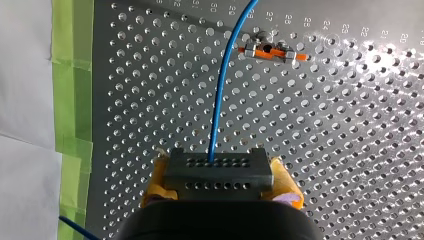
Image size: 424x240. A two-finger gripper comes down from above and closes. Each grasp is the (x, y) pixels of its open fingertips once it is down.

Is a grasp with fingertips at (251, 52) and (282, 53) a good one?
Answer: No

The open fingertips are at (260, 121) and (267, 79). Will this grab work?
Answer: No

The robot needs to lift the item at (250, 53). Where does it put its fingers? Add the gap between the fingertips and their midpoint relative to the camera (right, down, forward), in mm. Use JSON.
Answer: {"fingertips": [[261, 73], [272, 26]], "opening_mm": 30, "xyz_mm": [36, -52, 202]}

